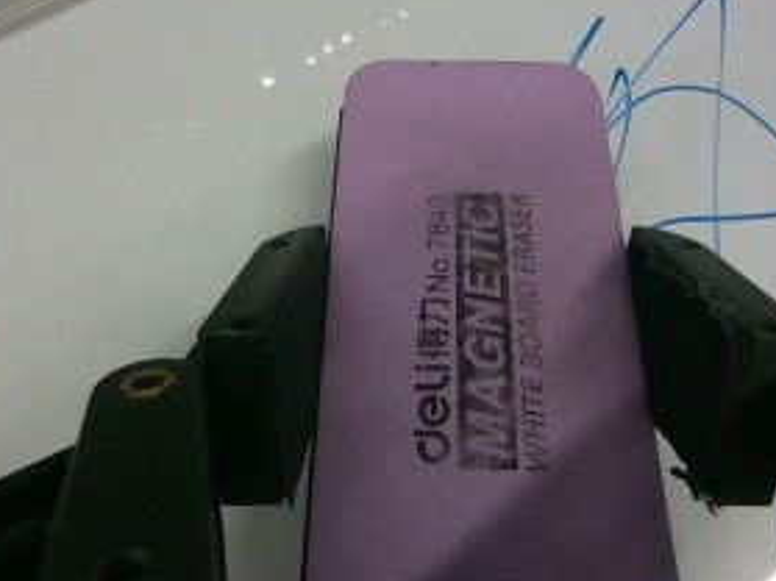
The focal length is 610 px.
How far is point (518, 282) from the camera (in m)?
0.09
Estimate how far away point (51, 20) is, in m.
0.16
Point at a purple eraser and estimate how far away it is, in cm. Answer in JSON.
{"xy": [488, 471], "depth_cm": 7.8}
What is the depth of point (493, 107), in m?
0.10
